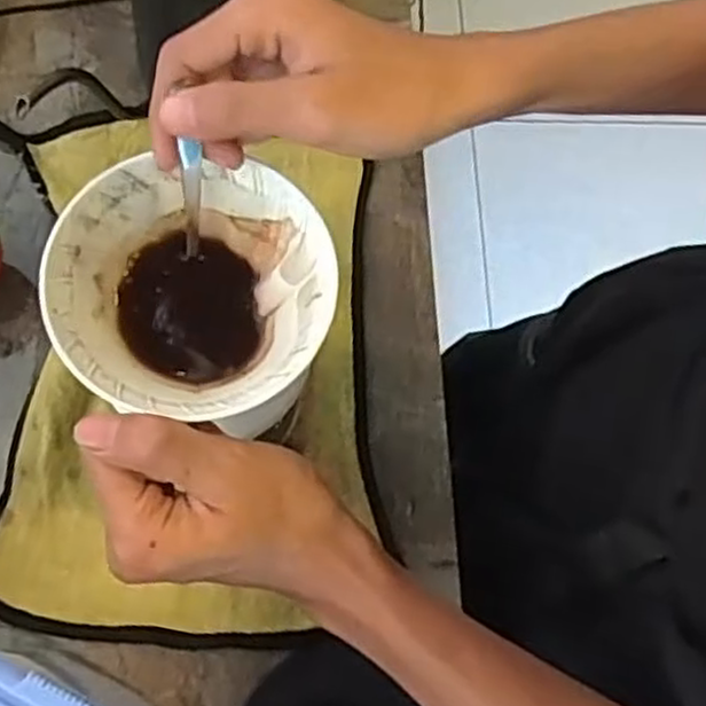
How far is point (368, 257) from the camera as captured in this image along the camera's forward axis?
1.774ft

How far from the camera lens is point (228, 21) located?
0.299 m

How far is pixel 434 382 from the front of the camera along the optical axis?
52.2cm

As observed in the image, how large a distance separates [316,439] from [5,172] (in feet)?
0.870

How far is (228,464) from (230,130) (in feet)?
0.402

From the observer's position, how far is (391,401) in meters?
0.511

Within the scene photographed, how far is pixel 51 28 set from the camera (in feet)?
1.835

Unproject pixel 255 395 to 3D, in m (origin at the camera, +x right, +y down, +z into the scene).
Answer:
(-0.038, 0.015, 0.320)

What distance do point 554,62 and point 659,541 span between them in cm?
21.2

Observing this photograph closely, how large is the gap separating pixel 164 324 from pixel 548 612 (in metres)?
0.251

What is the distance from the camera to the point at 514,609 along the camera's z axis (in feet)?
1.601

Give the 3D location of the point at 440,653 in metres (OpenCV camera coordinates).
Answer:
(0.032, 0.114, 0.337)

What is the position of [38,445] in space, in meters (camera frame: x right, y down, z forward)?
(-0.178, 0.051, 0.471)

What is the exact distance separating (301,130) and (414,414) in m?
0.245

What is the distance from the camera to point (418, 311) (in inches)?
21.12

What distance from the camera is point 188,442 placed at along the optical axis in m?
0.304

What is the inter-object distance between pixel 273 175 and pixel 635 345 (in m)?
0.223

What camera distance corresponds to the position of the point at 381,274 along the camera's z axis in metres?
0.540

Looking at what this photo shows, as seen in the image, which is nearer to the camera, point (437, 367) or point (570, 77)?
point (570, 77)

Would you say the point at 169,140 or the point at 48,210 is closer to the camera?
the point at 169,140
